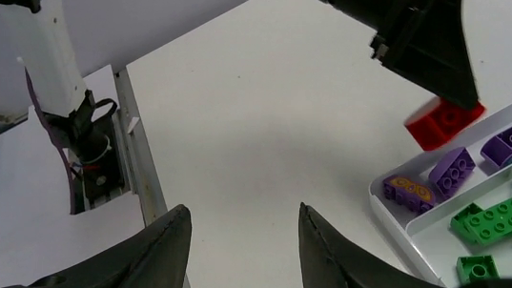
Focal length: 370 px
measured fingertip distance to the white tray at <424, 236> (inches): 13.7
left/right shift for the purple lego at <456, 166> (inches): 9.5 to the right
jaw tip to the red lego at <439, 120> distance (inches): 10.3
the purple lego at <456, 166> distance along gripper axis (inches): 8.2
